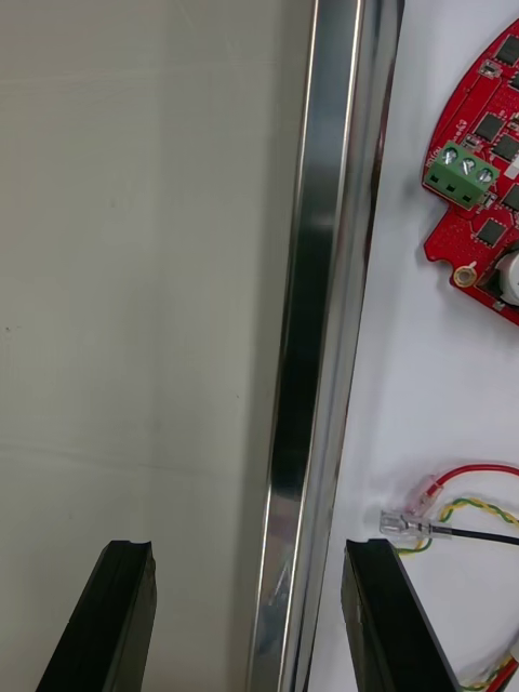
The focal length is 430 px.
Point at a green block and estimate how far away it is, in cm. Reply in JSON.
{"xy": [462, 176], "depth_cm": 10.7}
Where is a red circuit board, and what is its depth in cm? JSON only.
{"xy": [489, 82], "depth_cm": 11.2}
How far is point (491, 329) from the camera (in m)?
0.128
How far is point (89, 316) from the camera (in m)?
0.145
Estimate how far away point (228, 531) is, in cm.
15.8
